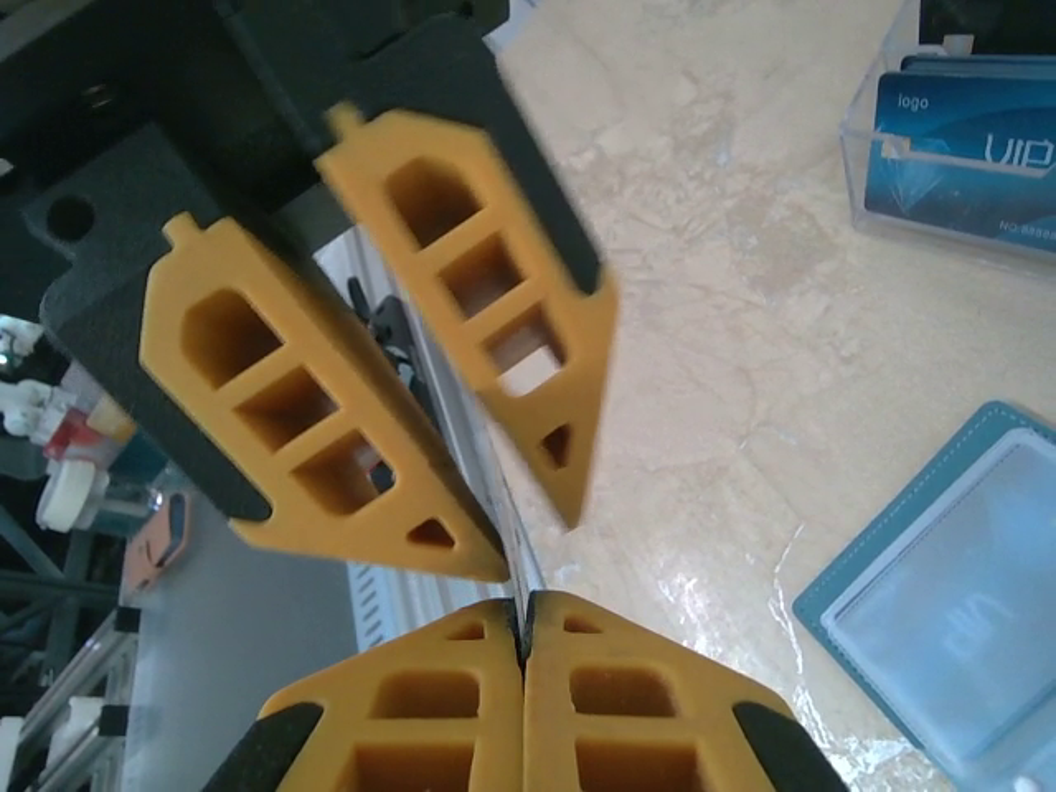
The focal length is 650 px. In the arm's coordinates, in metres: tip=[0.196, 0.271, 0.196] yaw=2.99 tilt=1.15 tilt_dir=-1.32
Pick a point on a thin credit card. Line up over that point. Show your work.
Thin credit card: at (966, 169)
Spot straight below the gripper: (893, 706)
Offset right in the picture ≈ 0.076 m
Offset up in the picture ≈ 0.168 m
Picture right, in the arm's axes = (cos(yaw), sin(yaw)) = (cos(2.99), sin(2.99)) = (-0.989, 0.151)
Picture up, in the arm's axes = (-sin(yaw), cos(yaw)) = (-0.151, -0.989)
Move = offset right × picture right + offset up × picture up = 0.076 × (-0.989, 0.151) + 0.168 × (-0.151, -0.989) = (-0.101, -0.155) m
Target = tip + move = (0.196, 0.271) + (-0.101, -0.155) = (0.095, 0.116) m
Length of the move = √((-0.101)² + (-0.155)²) = 0.185 m
Lined up already (within 0.02 m)? 0.185 ≥ 0.02, so no
